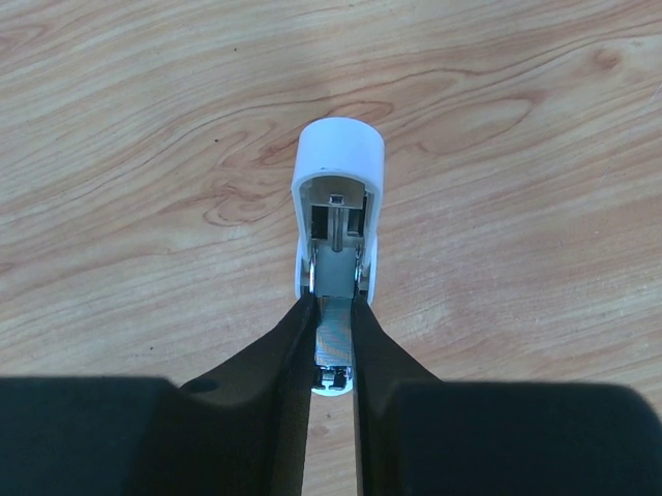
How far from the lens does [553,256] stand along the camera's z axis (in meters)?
0.170

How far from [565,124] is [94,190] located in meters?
0.181

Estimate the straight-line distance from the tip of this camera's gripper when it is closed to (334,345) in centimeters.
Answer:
1.5

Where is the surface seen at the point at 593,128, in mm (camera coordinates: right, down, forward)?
(99, -45, 162)

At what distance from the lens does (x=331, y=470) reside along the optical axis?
0.189 metres

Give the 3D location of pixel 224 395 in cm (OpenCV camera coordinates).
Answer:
(-1.6, 2.2, 6.7)

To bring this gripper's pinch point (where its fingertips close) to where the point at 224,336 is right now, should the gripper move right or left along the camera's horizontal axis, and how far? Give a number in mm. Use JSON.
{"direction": "left", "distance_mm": 44}

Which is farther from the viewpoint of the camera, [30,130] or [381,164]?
[30,130]

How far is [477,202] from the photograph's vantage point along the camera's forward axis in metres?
0.168

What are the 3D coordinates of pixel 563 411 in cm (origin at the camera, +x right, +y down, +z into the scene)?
(1.7, 1.2, 3.2)

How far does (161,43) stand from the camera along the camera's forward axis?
6.50 inches

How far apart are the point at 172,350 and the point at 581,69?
192 mm

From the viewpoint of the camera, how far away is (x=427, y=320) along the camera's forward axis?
0.579 ft

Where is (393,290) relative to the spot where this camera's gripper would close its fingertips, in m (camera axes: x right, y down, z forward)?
(0.024, -0.002, 0.026)

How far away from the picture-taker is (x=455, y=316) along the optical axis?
0.576 ft

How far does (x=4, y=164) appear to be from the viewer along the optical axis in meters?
0.175

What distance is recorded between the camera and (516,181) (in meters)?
0.166

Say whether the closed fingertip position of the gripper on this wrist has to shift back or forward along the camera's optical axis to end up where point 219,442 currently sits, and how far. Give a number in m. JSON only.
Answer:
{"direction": "back", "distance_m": 0.100}

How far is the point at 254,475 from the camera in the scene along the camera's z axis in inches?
2.35

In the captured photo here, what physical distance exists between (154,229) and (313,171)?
99 mm

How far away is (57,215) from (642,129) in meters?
0.227

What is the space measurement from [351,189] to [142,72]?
0.340ft

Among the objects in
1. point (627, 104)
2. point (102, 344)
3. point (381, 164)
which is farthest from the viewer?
point (102, 344)

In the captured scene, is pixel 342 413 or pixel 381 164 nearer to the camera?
pixel 381 164

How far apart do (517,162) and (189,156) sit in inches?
4.90

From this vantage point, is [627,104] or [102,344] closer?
[627,104]

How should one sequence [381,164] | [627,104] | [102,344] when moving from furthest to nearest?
[102,344]
[627,104]
[381,164]
